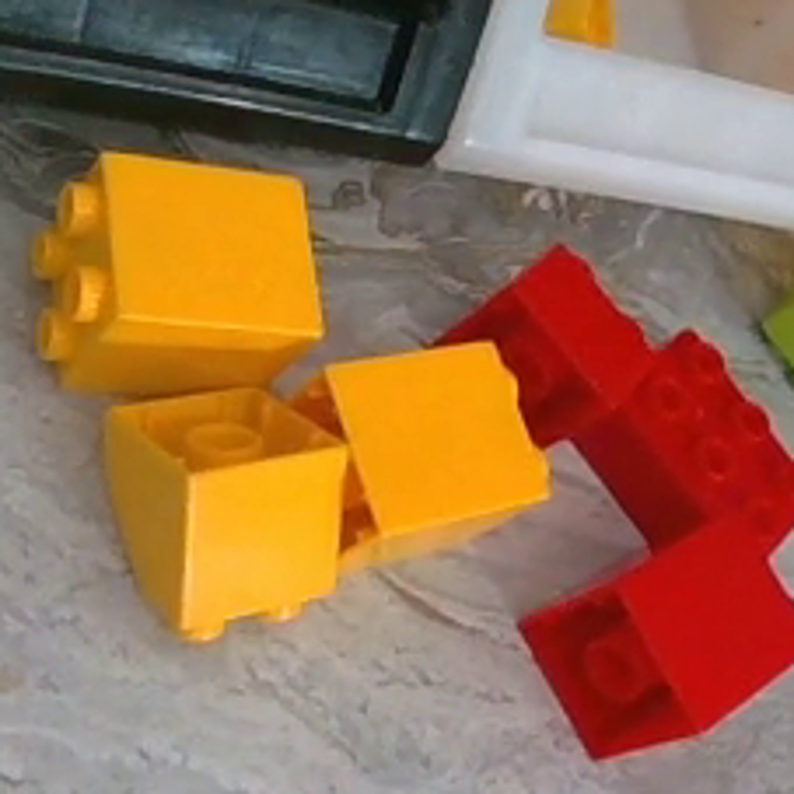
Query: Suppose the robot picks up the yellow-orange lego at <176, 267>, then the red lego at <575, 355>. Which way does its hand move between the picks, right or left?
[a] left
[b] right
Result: [b] right
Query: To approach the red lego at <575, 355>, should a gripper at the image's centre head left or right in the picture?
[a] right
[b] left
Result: [a] right
